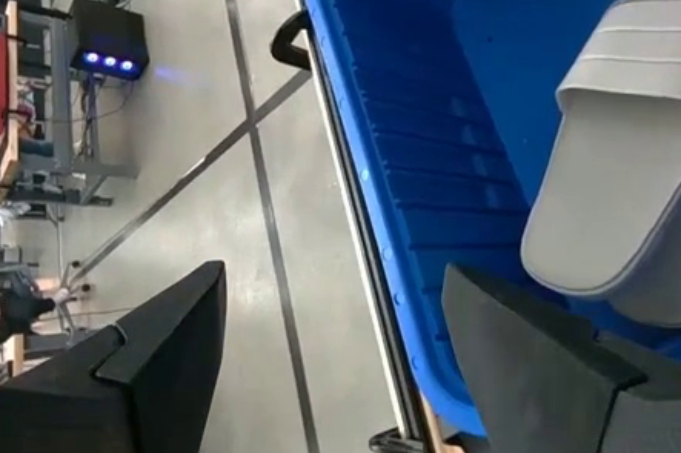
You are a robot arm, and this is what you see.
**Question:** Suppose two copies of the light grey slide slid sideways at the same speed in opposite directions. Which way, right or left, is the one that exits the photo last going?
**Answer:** left

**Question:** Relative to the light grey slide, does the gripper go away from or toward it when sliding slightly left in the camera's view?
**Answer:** away from

